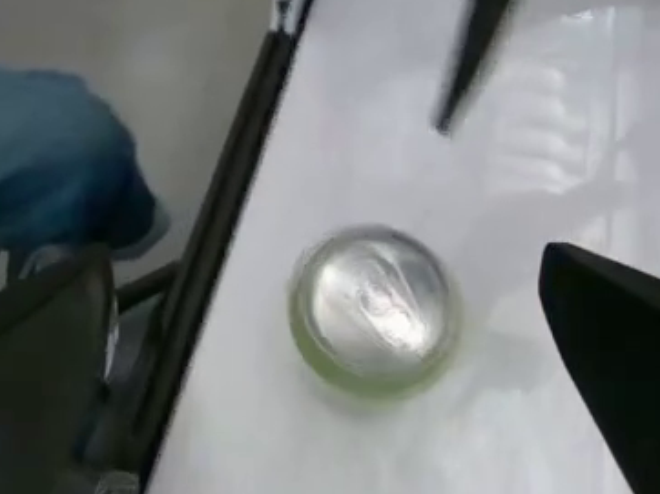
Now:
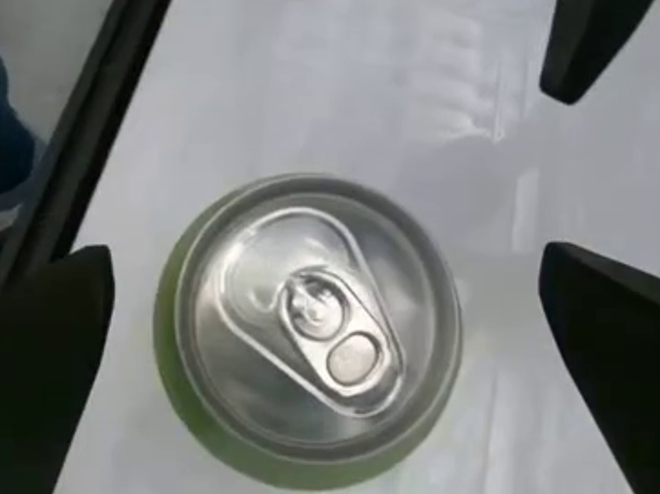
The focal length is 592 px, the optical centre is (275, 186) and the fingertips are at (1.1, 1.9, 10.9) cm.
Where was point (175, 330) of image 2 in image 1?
[304, 316]
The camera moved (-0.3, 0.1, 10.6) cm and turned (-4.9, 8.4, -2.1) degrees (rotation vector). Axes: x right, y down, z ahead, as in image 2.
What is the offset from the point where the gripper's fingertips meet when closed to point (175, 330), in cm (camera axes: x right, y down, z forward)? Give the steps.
Match in image 1: (304, 316)
Lens distortion: small
Corrected for the turn = (304, 316) rotated by (4.9, -8.4, 2.1) degrees = (213, 264)
Parallax in y = 264 − 330 = -66 px
Pixels from centre = 264 − 186 = 78 px
Depth = (focal length × move down − pixels from centre × move ahead) / parallax = (592 × 0.1 − 78 × 10.6) / (-66) = (59.2 − 826.8) / (-66) = -767.6 / (-66) = 11.6 cm
Right of the camera = (x − centre x) × depth / focal length = (175 − 275) × 11.6 / 592 = -2.0 cm
Down from the camera = (y − centre y) × depth / focal length = (330 − 186) × 11.6 / 592 = 2.8 cm
Offset = (right, down, depth) − fingertips = (-2.0, 2.8, 11.6) − (1.1, 1.9, 10.9) = (-3.1, 0.9, 0.7) cm
Is that point where the fingertips would close? maybe
